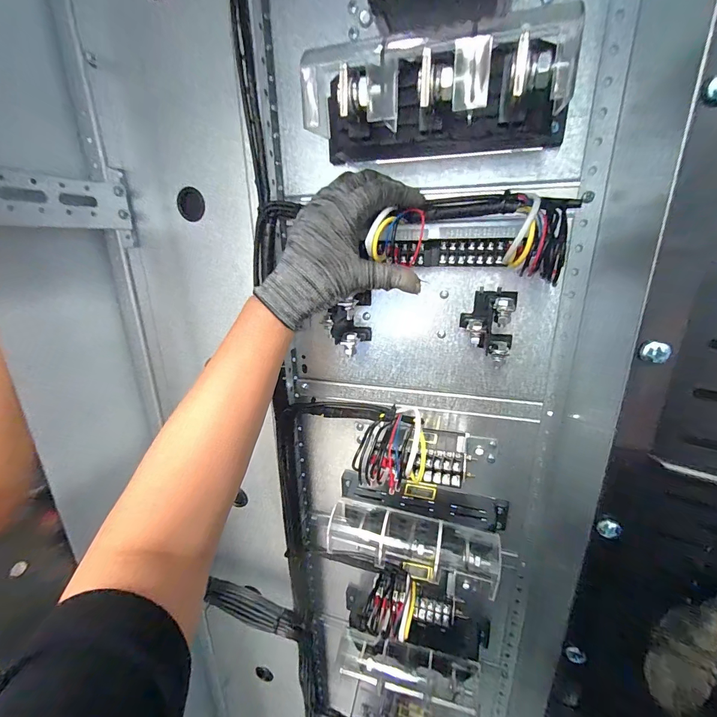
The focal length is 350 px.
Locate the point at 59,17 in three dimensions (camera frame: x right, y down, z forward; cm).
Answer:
(-29.3, -33.3, 34.2)

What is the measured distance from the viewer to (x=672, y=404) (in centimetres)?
16.3

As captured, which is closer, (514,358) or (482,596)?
(514,358)

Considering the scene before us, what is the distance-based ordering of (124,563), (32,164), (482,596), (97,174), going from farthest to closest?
(482,596)
(97,174)
(32,164)
(124,563)

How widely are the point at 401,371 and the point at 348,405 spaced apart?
2.76 inches

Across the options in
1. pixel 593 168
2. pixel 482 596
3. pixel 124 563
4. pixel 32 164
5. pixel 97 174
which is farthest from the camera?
pixel 482 596

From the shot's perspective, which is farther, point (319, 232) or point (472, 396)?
point (472, 396)

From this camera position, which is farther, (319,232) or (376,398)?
(376,398)

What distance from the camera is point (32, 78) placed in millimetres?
322

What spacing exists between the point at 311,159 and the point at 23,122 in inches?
10.30

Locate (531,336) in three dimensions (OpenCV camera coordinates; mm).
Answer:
(168, -22, 340)

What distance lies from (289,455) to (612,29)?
48.4cm

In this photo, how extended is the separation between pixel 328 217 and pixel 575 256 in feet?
0.714

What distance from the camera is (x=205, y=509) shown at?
0.281m

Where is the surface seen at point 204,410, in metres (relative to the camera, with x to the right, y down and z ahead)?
(-0.123, 0.042, 0.279)

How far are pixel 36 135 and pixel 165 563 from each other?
40.8 centimetres

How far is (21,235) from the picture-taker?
33.5cm

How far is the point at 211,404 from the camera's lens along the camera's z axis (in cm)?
28.1

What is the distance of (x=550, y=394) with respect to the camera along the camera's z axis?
34.9cm

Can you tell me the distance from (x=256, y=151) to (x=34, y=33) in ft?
0.760

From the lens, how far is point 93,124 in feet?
1.229

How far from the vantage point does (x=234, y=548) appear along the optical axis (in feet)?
2.046

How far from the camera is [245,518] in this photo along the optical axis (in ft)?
2.091
